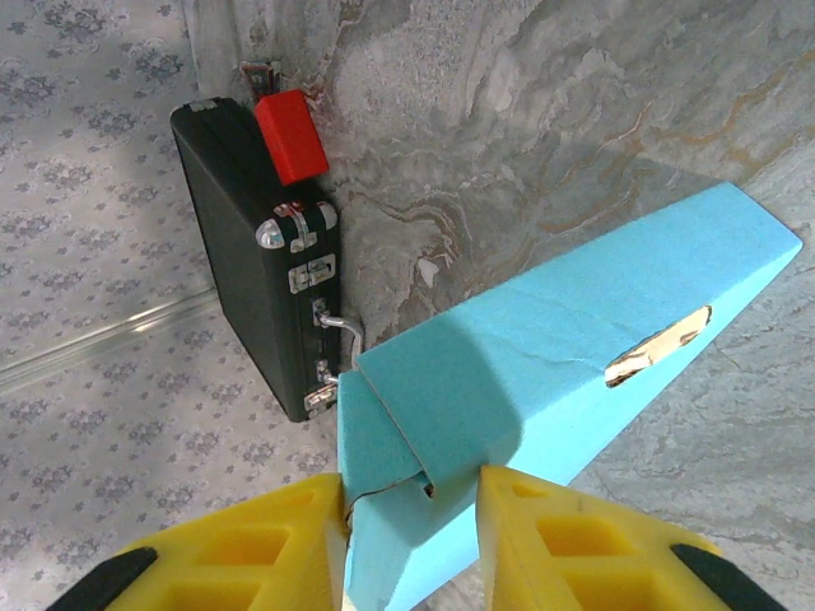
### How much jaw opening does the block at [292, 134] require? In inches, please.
about 1.5 inches

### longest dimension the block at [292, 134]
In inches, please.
about 2.4 inches

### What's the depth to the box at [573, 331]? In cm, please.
about 11.2 centimetres

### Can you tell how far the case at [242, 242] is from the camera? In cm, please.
about 40.0 centimetres

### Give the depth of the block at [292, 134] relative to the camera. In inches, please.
about 14.0 inches

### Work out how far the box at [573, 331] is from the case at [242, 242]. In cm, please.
about 34.1 centimetres

